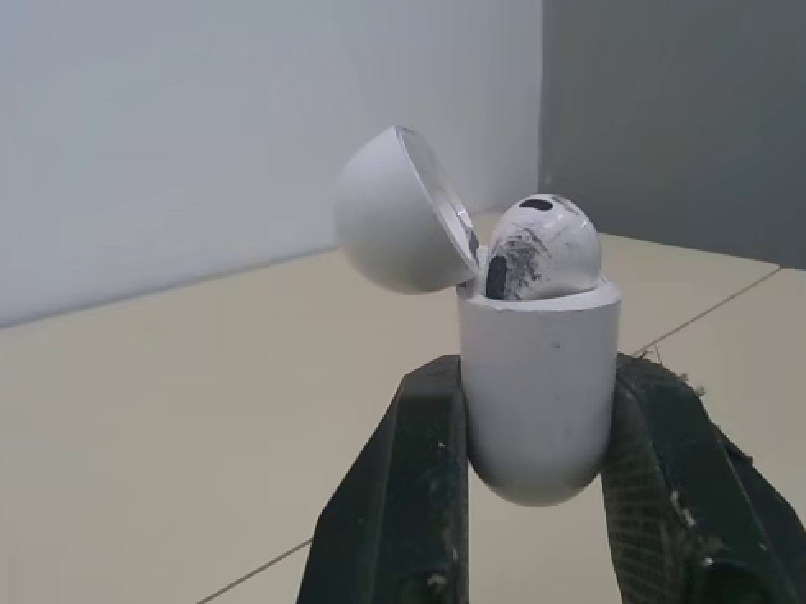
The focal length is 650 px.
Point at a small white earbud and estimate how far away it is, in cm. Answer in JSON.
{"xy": [542, 256], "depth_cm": 7.6}
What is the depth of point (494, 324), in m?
0.074
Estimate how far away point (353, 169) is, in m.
0.074
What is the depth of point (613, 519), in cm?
7.9
